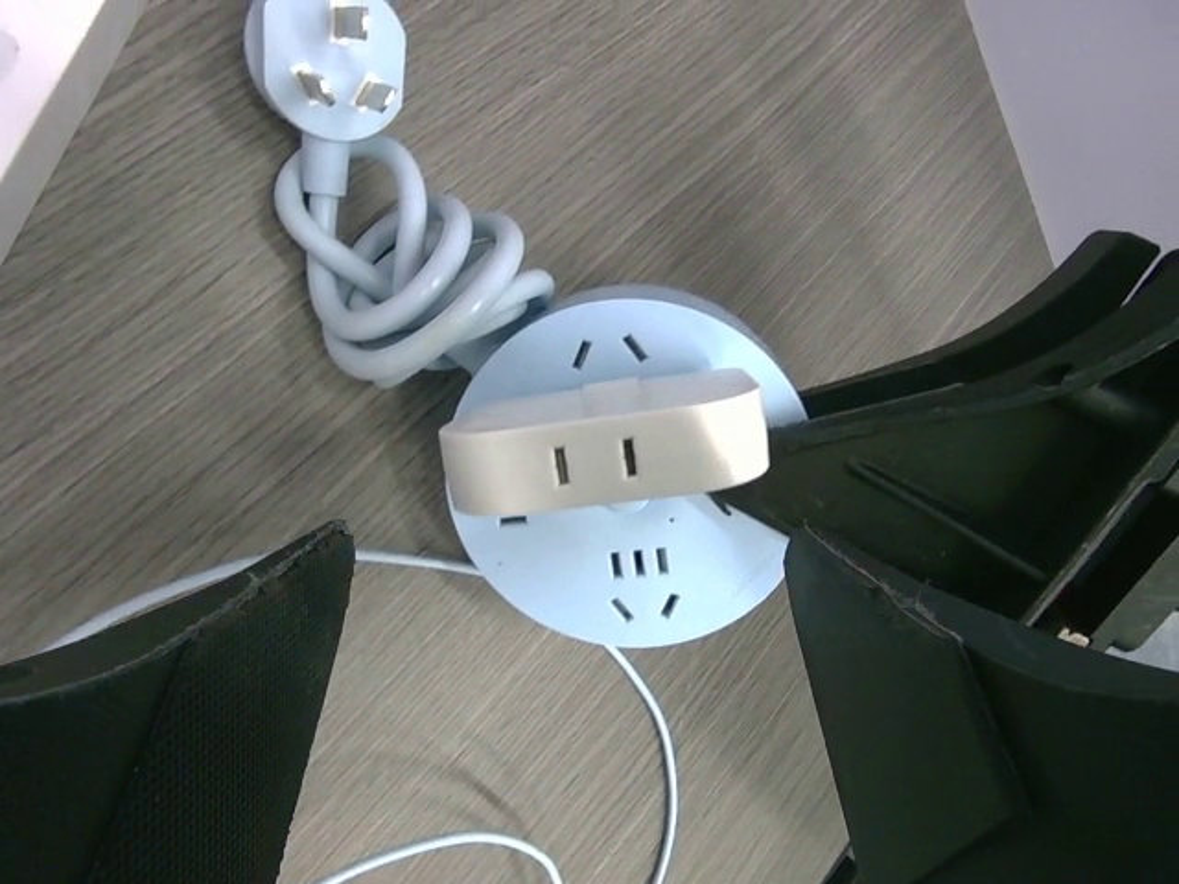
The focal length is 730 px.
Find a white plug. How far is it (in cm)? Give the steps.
Pixel: (325, 59)
Endpoints: (249, 70), (404, 70)
Size in pixels = 404 - 249 = 155 px
Actual size ~ 3.5 cm
Depth = focal length * actual size / size in pixels = 730 * 3.5 / 155 = 16.5 cm
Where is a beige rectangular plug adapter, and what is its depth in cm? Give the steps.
Pixel: (629, 441)
Endpoints: (445, 465), (765, 422)
Size in pixels = sqrt((765 - 445)**2 + (465 - 422)**2) = 323 px
Actual size ~ 6.0 cm
Depth = focal length * actual size / size in pixels = 730 * 6.0 / 323 = 13.6 cm
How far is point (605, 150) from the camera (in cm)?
24.1
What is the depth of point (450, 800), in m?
0.231
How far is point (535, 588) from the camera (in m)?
0.202
